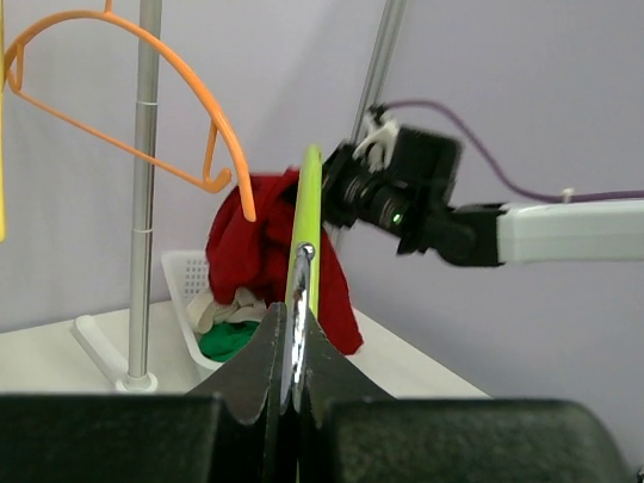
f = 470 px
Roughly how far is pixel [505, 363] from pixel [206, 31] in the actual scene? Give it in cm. about 79.1 cm
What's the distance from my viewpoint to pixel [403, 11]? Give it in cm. about 97.2 cm
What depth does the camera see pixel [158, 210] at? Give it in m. about 0.787 m
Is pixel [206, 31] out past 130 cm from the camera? no
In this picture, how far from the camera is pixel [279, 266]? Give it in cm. about 61.3 cm
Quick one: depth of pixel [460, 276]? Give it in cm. about 94.4 cm
